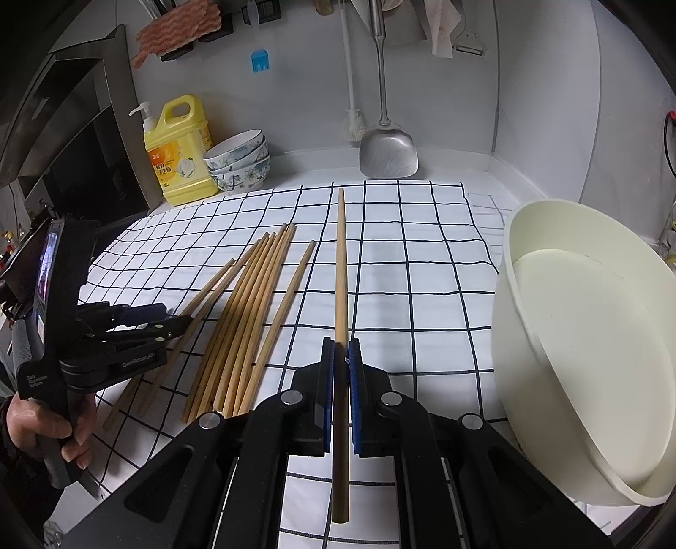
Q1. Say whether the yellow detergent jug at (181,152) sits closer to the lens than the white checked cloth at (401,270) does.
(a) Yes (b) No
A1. (b) No

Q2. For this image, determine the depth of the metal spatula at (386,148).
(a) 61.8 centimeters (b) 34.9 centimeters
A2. (b) 34.9 centimeters

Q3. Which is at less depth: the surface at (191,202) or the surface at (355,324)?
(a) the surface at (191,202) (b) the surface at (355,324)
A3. (b) the surface at (355,324)

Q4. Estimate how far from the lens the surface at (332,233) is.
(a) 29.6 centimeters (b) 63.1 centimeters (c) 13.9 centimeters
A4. (a) 29.6 centimeters

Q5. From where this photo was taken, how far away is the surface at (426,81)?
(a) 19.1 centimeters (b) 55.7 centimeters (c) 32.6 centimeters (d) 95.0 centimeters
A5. (c) 32.6 centimeters

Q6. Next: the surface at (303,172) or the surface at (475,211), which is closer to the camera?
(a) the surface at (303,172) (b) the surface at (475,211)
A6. (b) the surface at (475,211)

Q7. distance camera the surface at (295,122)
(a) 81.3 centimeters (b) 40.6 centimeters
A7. (b) 40.6 centimeters

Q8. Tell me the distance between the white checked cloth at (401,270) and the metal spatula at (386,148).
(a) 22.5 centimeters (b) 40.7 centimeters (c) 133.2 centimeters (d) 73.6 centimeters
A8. (a) 22.5 centimeters

